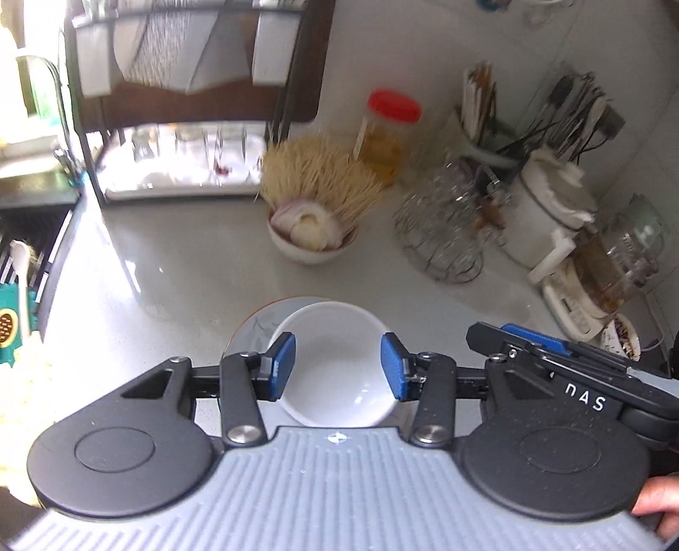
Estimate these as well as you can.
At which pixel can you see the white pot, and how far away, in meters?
(548, 212), 0.471 meters
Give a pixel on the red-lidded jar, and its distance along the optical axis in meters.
(388, 127), 0.489 meters
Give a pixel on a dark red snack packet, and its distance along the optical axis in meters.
I can't find the dark red snack packet in this picture.
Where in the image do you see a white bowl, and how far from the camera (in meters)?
(340, 339), 0.309 meters
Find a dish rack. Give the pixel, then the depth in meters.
(183, 106), 0.380 meters
